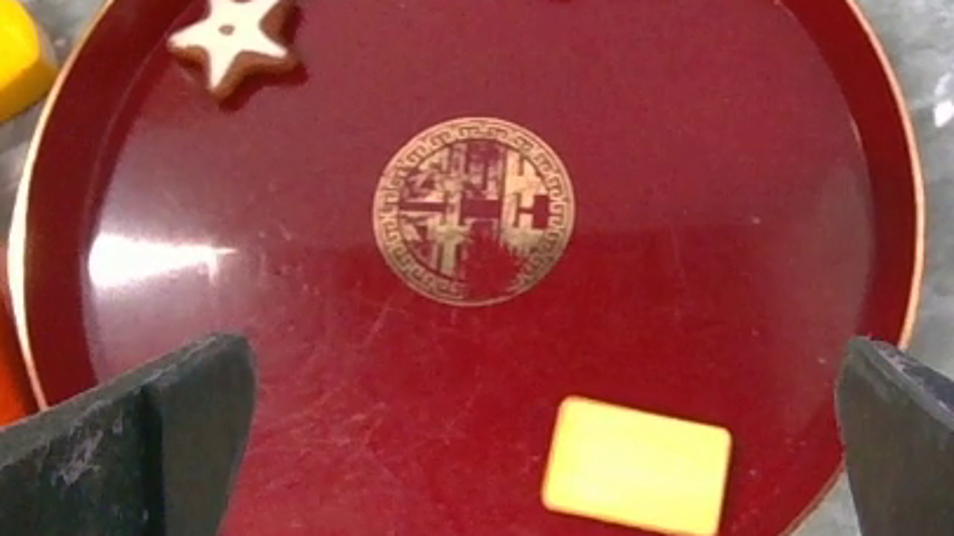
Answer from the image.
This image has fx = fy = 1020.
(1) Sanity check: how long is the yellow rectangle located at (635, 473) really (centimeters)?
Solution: 5.5 centimeters
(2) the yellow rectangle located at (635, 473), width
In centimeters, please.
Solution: 3.5 centimeters
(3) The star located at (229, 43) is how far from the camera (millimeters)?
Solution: 372 millimeters
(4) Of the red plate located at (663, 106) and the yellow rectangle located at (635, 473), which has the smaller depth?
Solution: the yellow rectangle
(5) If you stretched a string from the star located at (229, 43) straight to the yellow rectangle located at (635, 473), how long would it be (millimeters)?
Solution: 212 millimeters
